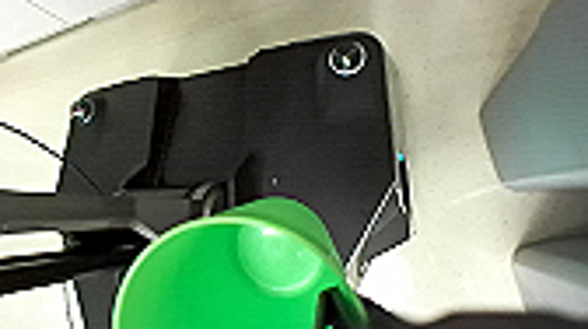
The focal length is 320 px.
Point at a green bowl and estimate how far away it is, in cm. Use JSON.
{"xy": [236, 271], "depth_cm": 18.4}
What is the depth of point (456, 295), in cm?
63.9
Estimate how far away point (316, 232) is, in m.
0.150
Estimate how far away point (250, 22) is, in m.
0.888
